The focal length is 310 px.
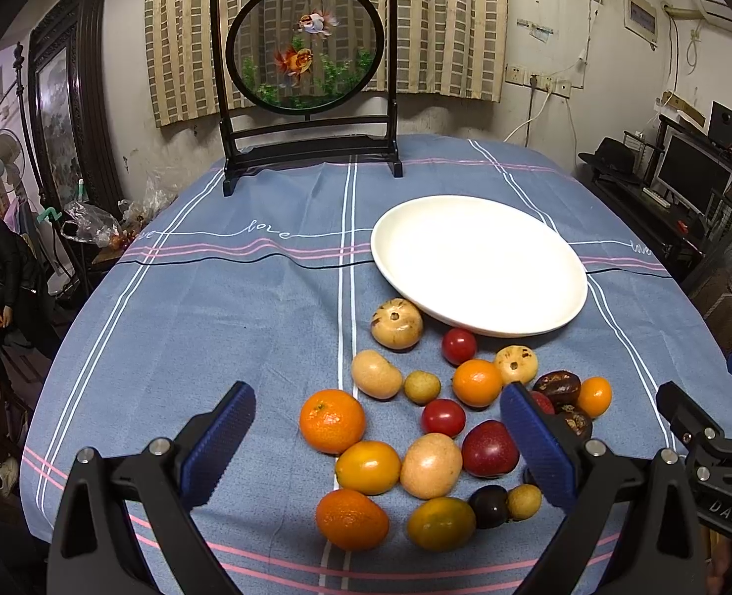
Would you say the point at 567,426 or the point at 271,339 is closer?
the point at 567,426

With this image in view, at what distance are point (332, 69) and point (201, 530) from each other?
2.224 feet

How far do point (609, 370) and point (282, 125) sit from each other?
654 millimetres

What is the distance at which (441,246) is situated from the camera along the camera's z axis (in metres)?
0.365

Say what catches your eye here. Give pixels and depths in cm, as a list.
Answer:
- tan fruit [397, 324]: 25.6 cm

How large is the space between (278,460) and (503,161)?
0.683 meters

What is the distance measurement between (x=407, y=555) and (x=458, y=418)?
0.104 metres

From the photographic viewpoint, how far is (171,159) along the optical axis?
3.705ft

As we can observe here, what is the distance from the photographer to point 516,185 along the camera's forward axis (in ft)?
1.647

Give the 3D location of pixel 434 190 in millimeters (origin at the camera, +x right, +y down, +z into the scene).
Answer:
(119, -186, 498)

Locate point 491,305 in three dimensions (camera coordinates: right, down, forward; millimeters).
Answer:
(128, 8, 294)

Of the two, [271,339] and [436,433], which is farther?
[271,339]

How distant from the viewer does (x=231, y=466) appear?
7.35 inches

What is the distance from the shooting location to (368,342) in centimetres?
27.3

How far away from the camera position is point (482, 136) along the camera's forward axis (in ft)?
3.635

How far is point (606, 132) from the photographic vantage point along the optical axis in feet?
3.214

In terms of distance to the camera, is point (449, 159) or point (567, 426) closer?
point (567, 426)

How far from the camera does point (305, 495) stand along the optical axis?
0.177 meters
